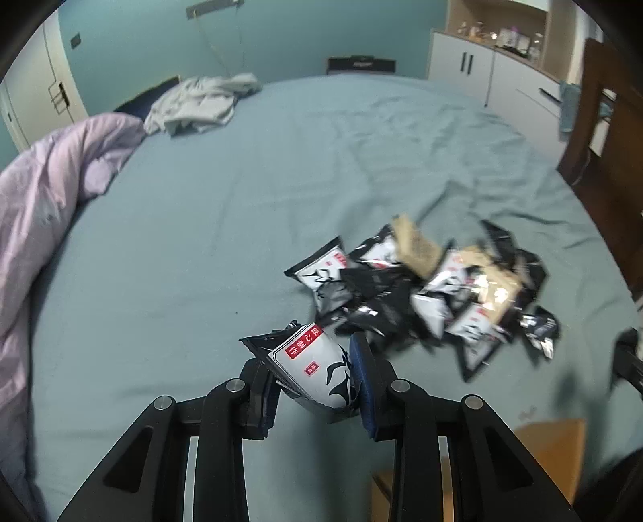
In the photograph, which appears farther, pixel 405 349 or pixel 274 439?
pixel 405 349

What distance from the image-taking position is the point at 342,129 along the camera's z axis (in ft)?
1.279

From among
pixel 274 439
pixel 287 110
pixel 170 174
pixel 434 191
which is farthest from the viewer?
pixel 287 110

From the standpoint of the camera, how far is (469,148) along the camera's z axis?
0.366 meters

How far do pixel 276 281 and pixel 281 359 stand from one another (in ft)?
0.497

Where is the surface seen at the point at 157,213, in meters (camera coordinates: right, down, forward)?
(-0.238, -0.088, 0.302)

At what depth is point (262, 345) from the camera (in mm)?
93

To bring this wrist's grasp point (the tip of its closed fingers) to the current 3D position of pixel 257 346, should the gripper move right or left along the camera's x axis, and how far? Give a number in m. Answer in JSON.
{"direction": "left", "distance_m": 0.024}

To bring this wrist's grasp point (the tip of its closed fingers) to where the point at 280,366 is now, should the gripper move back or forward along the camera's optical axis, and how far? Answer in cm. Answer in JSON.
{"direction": "back", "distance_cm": 4.2}

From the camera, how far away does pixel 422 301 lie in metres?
0.192

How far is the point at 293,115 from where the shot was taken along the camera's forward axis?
0.436 m

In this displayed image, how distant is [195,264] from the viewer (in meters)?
0.252

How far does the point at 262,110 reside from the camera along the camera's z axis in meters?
0.463

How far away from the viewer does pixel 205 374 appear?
191mm

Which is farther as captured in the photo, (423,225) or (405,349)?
(423,225)

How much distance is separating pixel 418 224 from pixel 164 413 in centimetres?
28.2

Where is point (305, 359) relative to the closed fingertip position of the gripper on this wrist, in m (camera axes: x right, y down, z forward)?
(-0.005, -0.001, -0.038)

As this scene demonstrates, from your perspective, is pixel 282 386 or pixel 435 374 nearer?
pixel 282 386

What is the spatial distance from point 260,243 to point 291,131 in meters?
0.260

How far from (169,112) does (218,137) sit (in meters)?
0.237

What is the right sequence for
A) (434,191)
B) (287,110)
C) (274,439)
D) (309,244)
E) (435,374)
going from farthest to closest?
(287,110) → (434,191) → (309,244) → (435,374) → (274,439)

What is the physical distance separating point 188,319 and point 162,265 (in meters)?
0.087

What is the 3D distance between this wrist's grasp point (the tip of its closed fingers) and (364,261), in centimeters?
10.1

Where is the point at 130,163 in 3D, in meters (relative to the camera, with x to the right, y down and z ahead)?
(-0.436, -0.254, 0.406)

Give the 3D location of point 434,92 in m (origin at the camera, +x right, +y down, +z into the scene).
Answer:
(0.349, -0.549, 0.543)

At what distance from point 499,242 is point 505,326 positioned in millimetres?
88

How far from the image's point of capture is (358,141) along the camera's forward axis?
36.7cm
